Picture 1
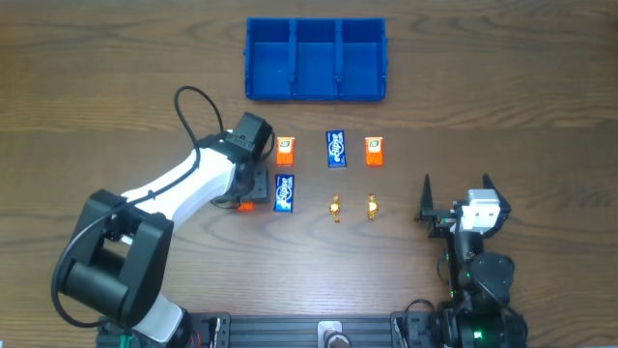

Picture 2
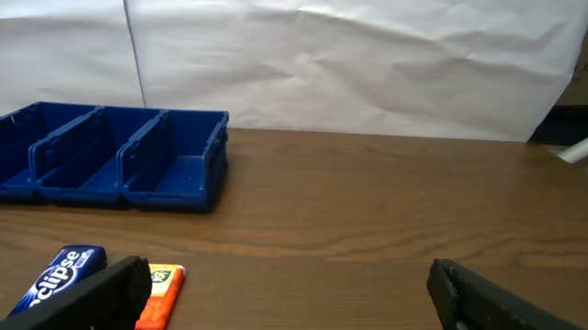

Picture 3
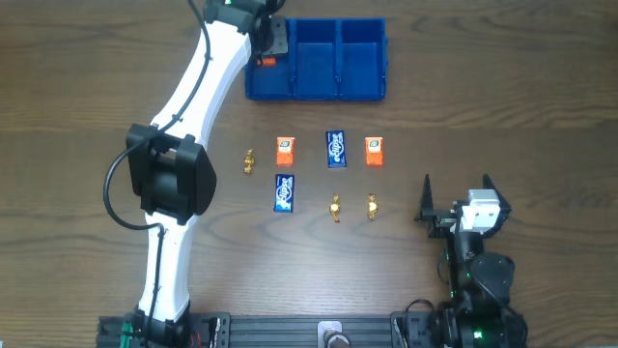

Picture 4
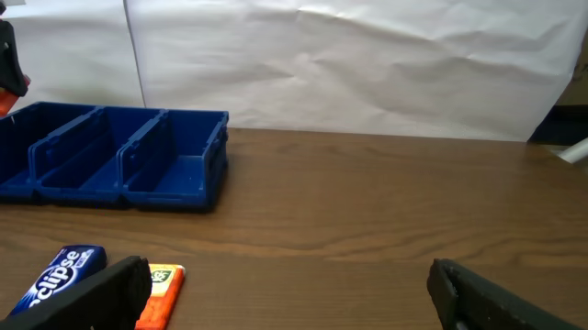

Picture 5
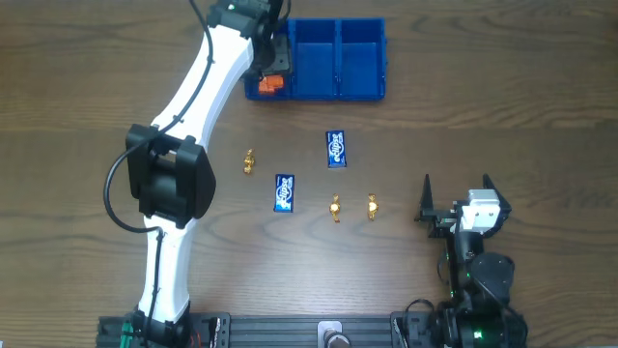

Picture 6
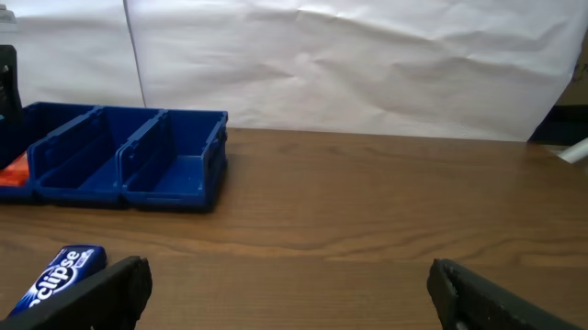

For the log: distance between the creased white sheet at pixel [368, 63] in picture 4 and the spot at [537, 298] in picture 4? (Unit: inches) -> It's about 16.0 in.
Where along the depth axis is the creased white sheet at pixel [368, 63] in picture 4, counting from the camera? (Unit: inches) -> Looks like 20.9 in.
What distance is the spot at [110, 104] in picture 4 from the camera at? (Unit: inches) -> It's 22.6 in away.
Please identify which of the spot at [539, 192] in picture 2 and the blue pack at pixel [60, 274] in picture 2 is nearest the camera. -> The blue pack at pixel [60, 274] in picture 2 is the nearer one.
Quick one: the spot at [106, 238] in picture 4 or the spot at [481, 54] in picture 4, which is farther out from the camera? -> The spot at [481, 54] in picture 4 is more distant.
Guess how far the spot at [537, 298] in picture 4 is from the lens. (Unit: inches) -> It's roughly 11.5 in from the lens.
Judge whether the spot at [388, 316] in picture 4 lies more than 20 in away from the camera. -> no
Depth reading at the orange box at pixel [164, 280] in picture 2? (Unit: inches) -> Estimated at 10.6 in.
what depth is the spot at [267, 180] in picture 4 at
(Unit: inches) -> 17.8 in or so.
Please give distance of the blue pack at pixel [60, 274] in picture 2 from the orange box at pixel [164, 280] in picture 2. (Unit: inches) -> About 3.4 in apart.
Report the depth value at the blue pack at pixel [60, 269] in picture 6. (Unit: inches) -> Maybe 10.3 in.
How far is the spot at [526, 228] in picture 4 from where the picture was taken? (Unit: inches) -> About 15.2 in from the camera.
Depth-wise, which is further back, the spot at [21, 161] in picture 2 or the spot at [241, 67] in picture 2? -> The spot at [241, 67] in picture 2.
